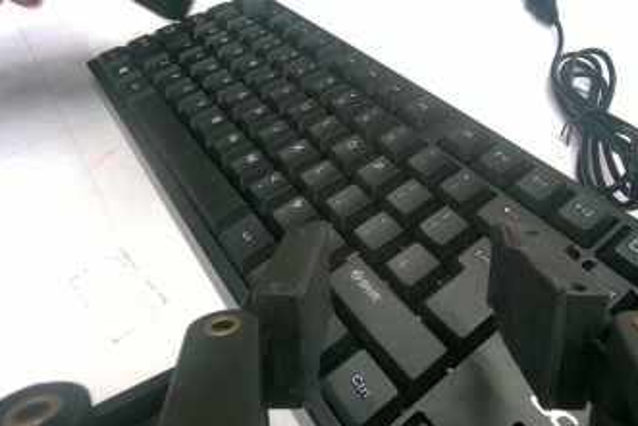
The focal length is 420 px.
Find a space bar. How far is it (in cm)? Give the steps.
Location: (218, 205)
Edges: (170, 171), (201, 151)
Apparent size = √((201 - 170)² + (171 - 151)²) = 37 px
True size ≈ 1.6 cm
Depth = focal length · true size / apparent size = 420 · 1.6 / 37 = 18.2 cm
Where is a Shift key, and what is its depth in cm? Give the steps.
Location: (396, 336)
Edges: (339, 267), (433, 382)
Apparent size = √((433 - 339)² + (382 - 267)²) = 149 px
True size ≈ 4.8 cm
Depth = focal length · true size / apparent size = 420 · 4.8 / 149 = 13.5 cm
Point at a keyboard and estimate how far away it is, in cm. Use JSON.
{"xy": [288, 133], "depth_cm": 19.0}
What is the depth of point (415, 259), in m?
0.14
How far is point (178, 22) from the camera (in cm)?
28.0
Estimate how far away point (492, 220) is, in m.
0.15
